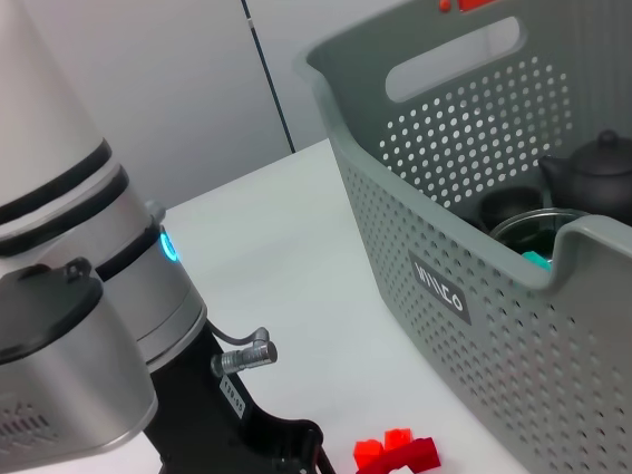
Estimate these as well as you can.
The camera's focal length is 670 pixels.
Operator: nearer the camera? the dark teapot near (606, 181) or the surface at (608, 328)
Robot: the surface at (608, 328)
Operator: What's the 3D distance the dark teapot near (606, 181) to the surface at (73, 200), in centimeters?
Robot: 38.4 cm
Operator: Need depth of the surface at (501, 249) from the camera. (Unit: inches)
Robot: 10.4 in
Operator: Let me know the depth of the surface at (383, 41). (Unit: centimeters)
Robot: 46.6 cm
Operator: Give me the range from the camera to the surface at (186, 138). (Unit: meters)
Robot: 0.881 m
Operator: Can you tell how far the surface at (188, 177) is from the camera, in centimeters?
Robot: 90.1 cm
